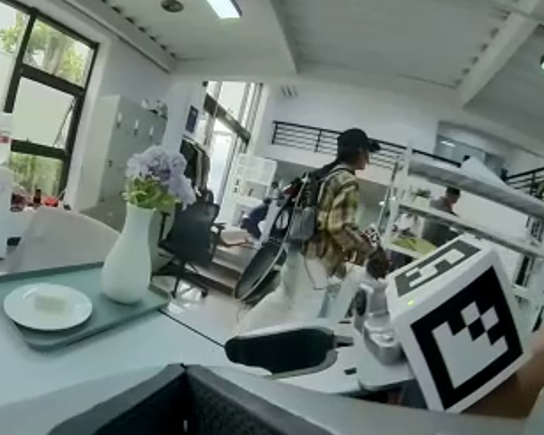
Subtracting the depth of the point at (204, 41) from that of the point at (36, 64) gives -1.18 m.
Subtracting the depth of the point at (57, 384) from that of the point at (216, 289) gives 2.64 m.
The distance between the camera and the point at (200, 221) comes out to 2.86 m.
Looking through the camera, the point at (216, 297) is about 2.64 m away.
